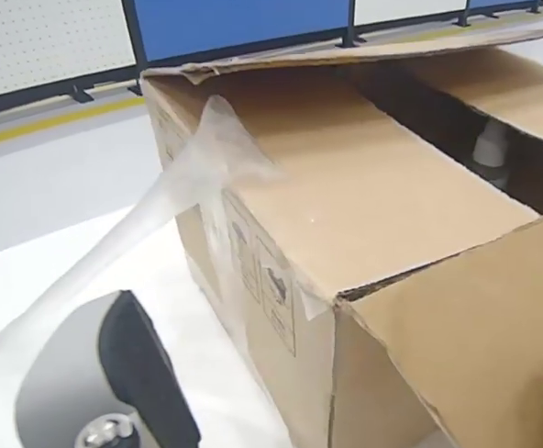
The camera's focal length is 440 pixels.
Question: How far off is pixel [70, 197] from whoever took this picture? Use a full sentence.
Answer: Pixel [70, 197] has a depth from the camera of 1.740 meters.

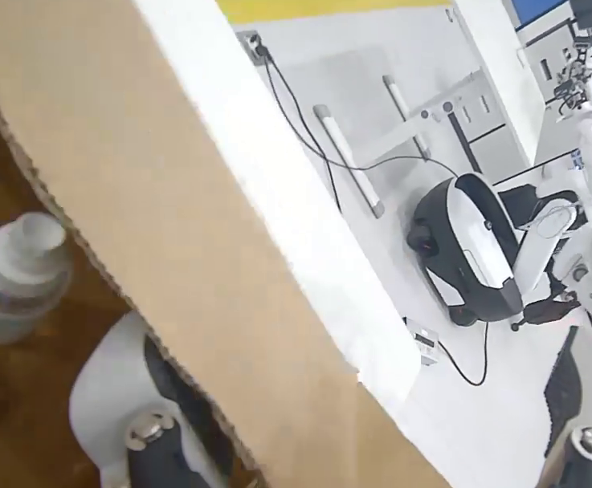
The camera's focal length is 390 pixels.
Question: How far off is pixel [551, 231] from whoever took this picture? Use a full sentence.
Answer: Pixel [551, 231] has a depth from the camera of 1.496 meters.

